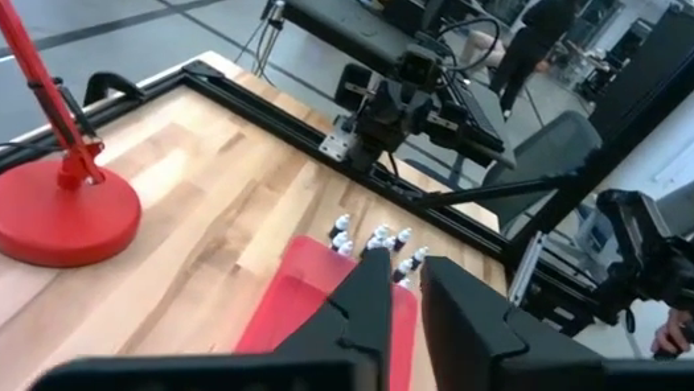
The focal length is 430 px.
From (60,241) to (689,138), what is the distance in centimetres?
432.1

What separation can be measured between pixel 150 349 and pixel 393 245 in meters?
0.387

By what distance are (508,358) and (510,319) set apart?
1.1 centimetres

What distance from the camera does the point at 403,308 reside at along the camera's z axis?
56.3 centimetres

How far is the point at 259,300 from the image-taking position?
53.4 centimetres

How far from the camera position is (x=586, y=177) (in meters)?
0.717

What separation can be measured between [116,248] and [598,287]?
873 millimetres

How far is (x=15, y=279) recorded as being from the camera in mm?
428

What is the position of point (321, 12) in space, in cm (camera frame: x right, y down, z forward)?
(-5.8, -43.5, 101.8)

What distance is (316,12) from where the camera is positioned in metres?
1.012

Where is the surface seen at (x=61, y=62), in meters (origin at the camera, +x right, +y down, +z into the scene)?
(-1.271, -0.593, 1.970)

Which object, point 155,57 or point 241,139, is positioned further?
point 155,57

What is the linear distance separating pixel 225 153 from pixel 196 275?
24.7 centimetres

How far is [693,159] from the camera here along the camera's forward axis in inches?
133.04

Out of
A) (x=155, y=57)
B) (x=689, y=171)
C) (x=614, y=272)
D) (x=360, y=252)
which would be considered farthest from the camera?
(x=689, y=171)

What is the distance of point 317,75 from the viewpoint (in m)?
2.930

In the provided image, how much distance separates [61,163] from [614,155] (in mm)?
795

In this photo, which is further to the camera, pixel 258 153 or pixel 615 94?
pixel 615 94

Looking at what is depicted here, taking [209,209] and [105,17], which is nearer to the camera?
[209,209]

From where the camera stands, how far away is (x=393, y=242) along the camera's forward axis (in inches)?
27.69

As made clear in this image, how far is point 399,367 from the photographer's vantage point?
497mm

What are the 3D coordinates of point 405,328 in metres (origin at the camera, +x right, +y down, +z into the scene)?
(0.074, 0.168, 0.539)

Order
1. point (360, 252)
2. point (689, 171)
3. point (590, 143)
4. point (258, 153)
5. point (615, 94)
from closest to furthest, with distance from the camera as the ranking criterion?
point (360, 252), point (258, 153), point (590, 143), point (615, 94), point (689, 171)
